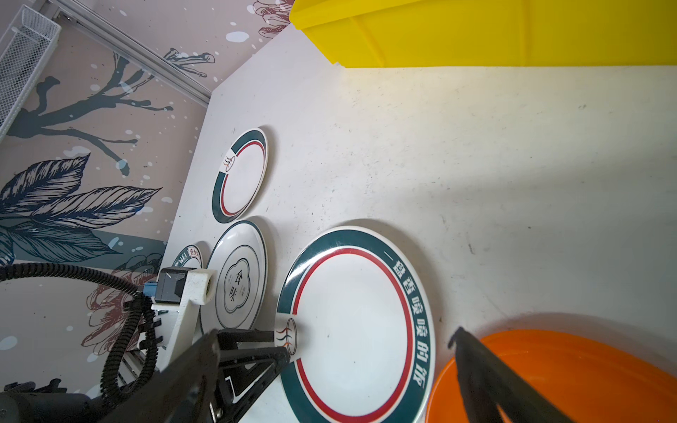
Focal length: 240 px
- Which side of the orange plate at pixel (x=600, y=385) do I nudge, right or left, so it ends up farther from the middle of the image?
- left
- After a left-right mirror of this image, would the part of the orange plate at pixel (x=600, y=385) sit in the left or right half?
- left
